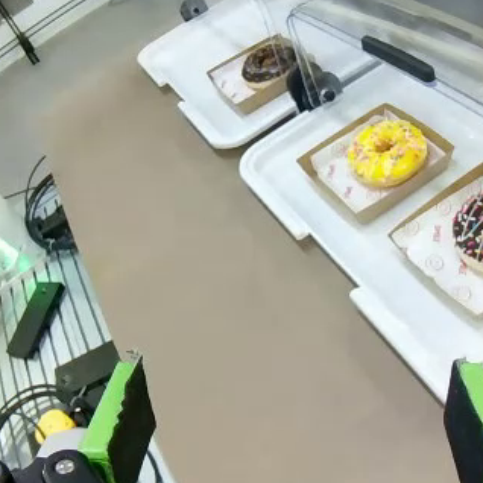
Does the yellow donut have a width larger than 4 centimeters?
yes
Along the viewing direction, how far away is the yellow donut?
62.5 centimeters
